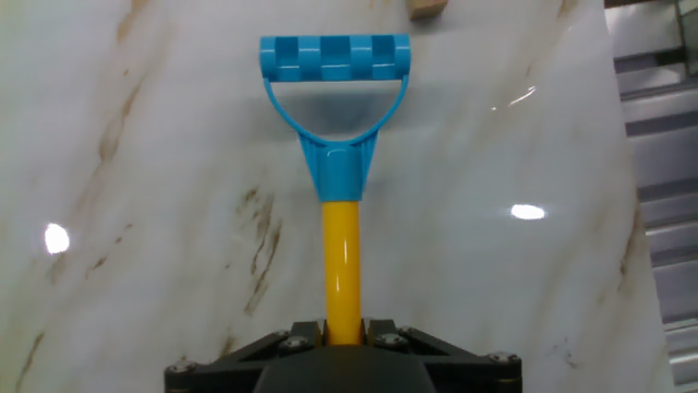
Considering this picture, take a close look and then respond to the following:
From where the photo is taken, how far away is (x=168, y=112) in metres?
0.29

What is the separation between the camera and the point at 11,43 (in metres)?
0.29

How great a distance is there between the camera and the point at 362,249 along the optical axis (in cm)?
29.1

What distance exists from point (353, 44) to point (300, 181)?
0.10m

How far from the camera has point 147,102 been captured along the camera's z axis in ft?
0.95

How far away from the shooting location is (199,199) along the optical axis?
28.9 cm

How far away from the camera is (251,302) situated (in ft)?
0.95

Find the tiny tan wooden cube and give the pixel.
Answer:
[426,9]

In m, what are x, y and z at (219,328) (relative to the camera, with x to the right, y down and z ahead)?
(-0.077, 0.079, 0.288)

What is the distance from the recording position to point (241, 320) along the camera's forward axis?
0.29 metres

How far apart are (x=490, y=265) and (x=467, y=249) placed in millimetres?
17

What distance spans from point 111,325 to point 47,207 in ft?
0.26

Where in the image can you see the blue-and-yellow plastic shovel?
(339, 174)

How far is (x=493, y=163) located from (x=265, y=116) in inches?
5.43

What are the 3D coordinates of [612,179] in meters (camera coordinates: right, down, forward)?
(0.155, -0.007, 0.295)

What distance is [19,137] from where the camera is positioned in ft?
0.94
